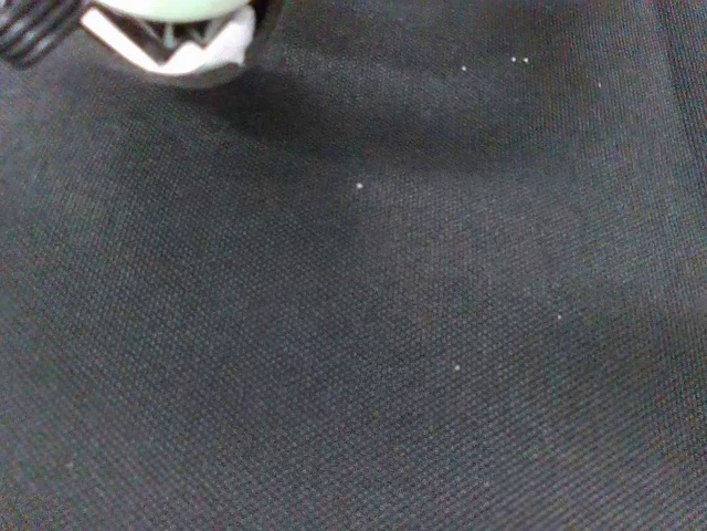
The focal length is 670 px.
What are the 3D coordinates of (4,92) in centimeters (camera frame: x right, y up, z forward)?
(-5.9, 2.9, 11.5)

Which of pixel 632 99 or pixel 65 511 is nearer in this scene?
pixel 65 511

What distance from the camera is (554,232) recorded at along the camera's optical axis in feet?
0.36

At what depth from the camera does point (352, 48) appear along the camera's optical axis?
12.8 centimetres

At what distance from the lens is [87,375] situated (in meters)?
0.09

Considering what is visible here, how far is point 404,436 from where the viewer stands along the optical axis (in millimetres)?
89

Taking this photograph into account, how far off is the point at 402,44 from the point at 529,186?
39 mm

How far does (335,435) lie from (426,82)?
0.228 ft

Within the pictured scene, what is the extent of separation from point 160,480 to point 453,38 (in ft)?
0.32

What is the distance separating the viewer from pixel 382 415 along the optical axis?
90mm

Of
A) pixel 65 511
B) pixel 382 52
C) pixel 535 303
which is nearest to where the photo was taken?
pixel 65 511

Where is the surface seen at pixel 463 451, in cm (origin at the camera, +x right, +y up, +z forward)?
(1.4, -2.4, 8.9)

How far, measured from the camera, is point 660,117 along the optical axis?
0.414 ft

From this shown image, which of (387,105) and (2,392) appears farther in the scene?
(387,105)

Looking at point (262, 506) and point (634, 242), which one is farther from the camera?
point (634, 242)

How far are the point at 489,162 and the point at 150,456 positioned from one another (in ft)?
0.23

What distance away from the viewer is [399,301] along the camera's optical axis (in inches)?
3.93

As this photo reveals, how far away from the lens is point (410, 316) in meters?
0.10

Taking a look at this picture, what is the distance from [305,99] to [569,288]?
0.183 ft

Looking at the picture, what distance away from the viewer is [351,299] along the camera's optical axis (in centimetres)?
9.9

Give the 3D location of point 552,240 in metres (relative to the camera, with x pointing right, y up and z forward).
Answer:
(0.031, 0.004, 0.109)

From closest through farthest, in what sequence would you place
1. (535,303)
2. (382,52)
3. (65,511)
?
(65,511) → (535,303) → (382,52)
